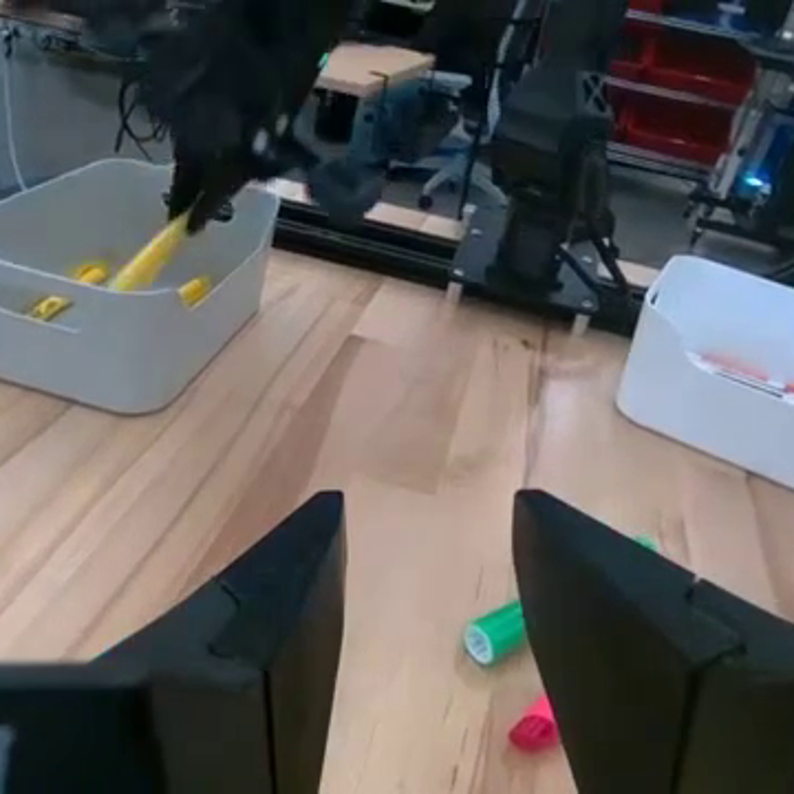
(1) Two claims: the green marker at 492,638 is to the left of the yellow highlighter at 151,261, or the green marker at 492,638 is to the right of the yellow highlighter at 151,261, from the camera's view. Which direction appears in the true claim: left or right?
Solution: Right
(2) If the green marker at 492,638 tows the yellow highlighter at 151,261 behind it, which way is the pair heading in the image, right or left?
Solution: Right
(3) Moving your eyes upward from the bottom of the picture, which do you hit first: the green marker at 492,638 or the yellow highlighter at 151,261?
Solution: The green marker
